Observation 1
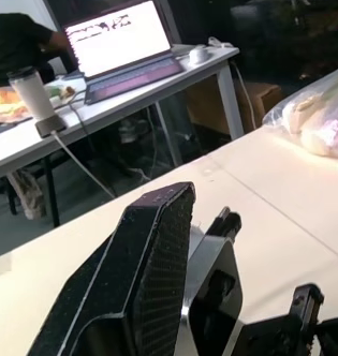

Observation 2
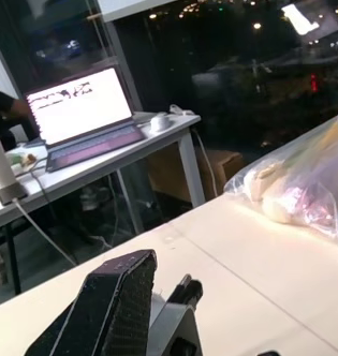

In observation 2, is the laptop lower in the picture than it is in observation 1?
yes
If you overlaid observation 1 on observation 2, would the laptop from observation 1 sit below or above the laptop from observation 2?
above
